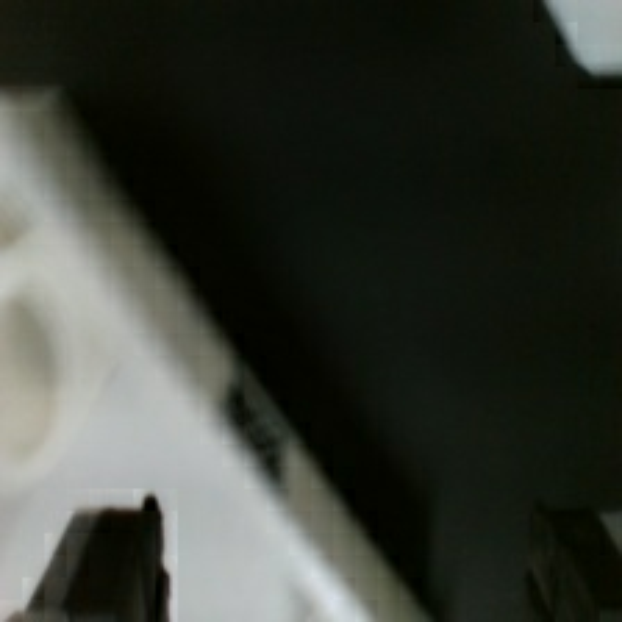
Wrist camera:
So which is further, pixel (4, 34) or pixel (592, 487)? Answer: pixel (592, 487)
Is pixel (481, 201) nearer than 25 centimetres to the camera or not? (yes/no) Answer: yes
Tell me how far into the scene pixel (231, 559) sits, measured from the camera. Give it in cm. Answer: 15.3
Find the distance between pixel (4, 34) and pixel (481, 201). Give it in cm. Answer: 14.7
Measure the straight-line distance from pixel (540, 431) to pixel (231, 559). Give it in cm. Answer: 11.2
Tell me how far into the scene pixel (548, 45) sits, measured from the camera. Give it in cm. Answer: 13.8
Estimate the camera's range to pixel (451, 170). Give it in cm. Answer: 14.2
